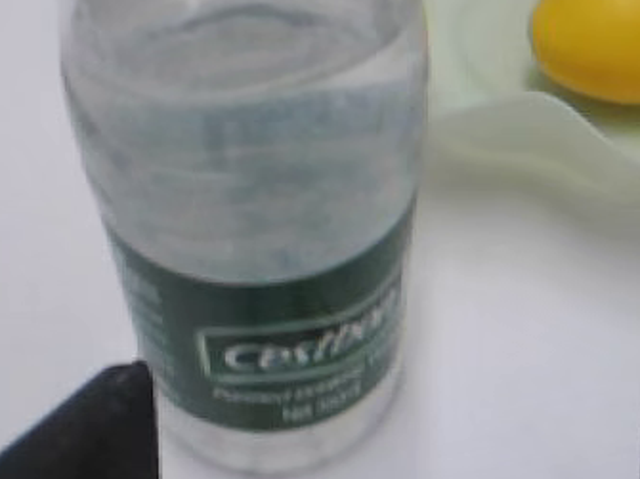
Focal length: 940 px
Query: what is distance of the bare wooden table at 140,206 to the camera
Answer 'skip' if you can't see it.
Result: skip
Query: the depth at the point at 245,418?
Result: 0.185 metres.
Query: Do you have the bottle in sight? True or false?
Result: True.
Query: In this picture, how far from the camera is the point at 149,415?
Result: 0.120 metres.
